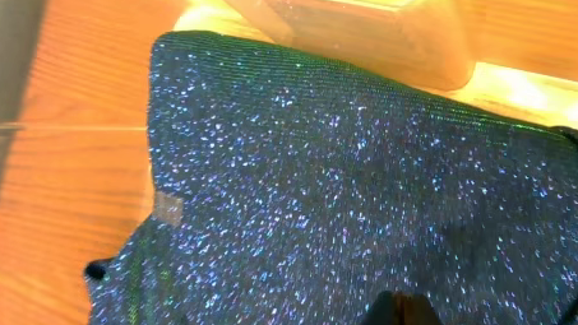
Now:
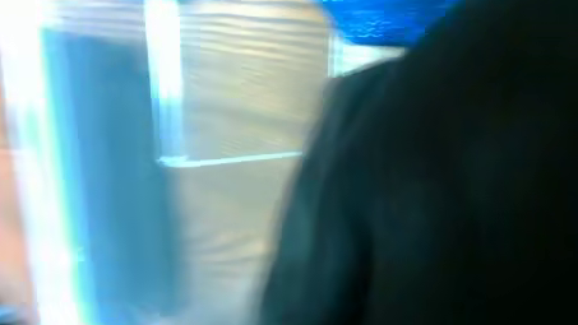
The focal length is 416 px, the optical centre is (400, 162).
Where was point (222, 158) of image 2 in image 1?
out of view
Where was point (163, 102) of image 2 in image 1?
out of view
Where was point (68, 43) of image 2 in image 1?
out of view
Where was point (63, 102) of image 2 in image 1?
out of view
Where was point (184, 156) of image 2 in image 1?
out of view
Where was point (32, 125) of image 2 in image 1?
out of view
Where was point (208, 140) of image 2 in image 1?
out of view
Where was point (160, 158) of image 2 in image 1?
out of view
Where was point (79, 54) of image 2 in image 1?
out of view
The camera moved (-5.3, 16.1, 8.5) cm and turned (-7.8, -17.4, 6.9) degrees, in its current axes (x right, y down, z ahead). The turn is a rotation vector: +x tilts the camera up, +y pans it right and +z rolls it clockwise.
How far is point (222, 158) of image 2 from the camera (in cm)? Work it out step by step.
Same point in image 1: out of view, so can't triangulate
Depth by eye ≈ 29.7 cm
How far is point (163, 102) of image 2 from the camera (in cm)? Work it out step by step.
Same point in image 1: out of view, so can't triangulate
Depth by eye ≈ 31.9 cm
